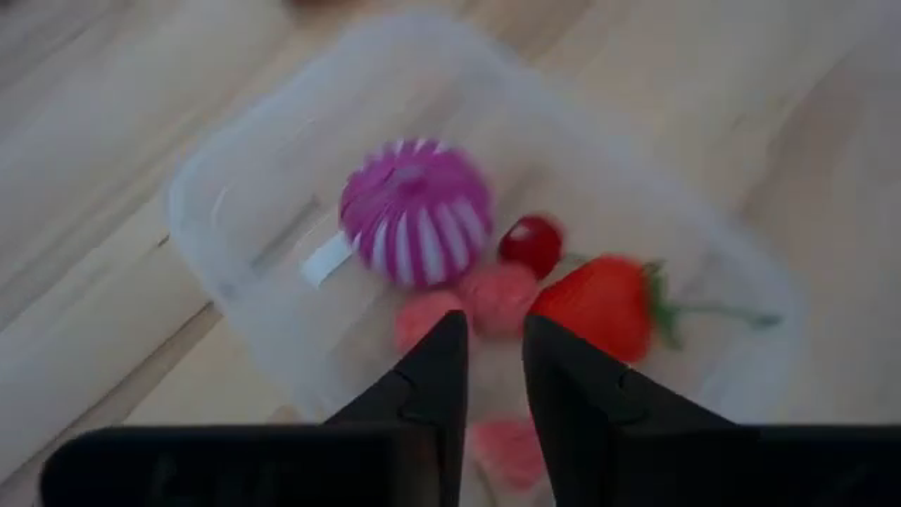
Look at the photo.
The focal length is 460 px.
[request] Relative to the TCP, is the purple striped ball off to the right?
[reply] no
[request] In the wrist camera image, what side-to-side and up-down translation aligns the tool tip with the cherry?
[reply] right by 18 mm and up by 3 mm
[request] How far would the fingers have to move in a straight line to touch the strawberry?
[reply] roughly 49 mm
[request] If we only count the gripper's forward direction, how far is the purple striped ball from the fingertips?
[reply] roughly 48 mm
